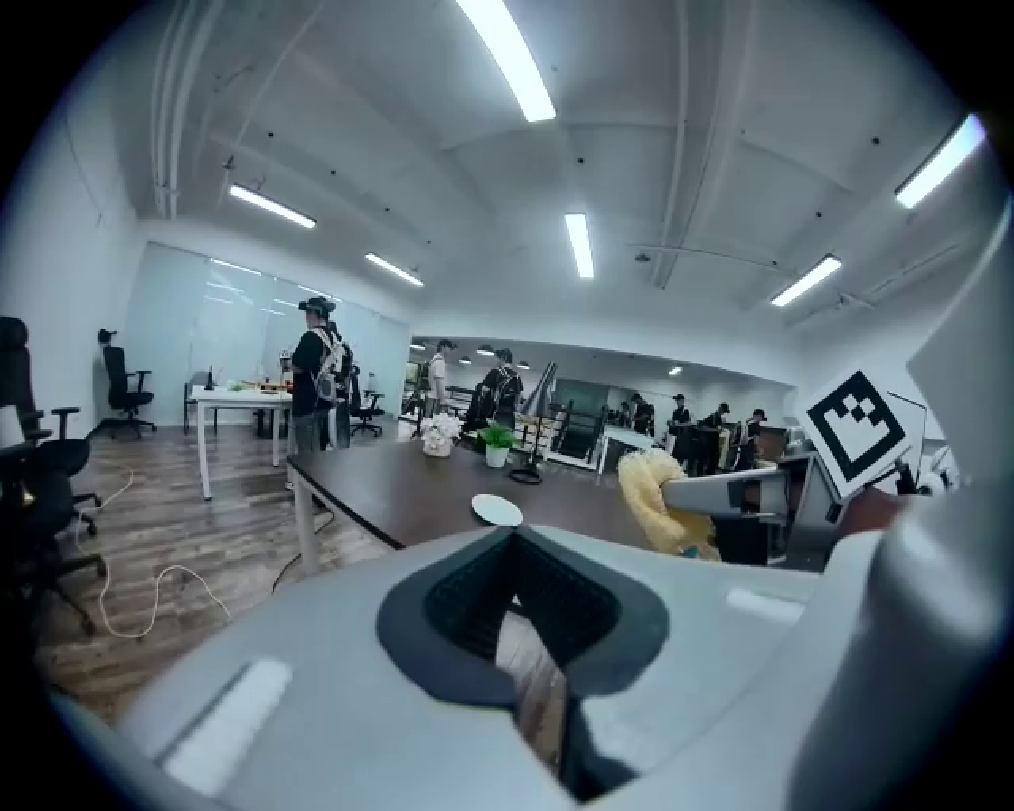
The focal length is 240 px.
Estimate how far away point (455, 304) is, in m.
4.78
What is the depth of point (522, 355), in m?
5.24
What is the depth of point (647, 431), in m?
4.16
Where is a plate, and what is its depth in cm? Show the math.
Position in the image: (495, 509)
Edge pixels: (472, 510), (520, 510)
Span in the image = 520 − 472 = 48 px
True span ≈ 13.1 cm
Distance = focal length × true span ÷ span in the image = 240 × 13.1 ÷ 48 = 65.5 cm
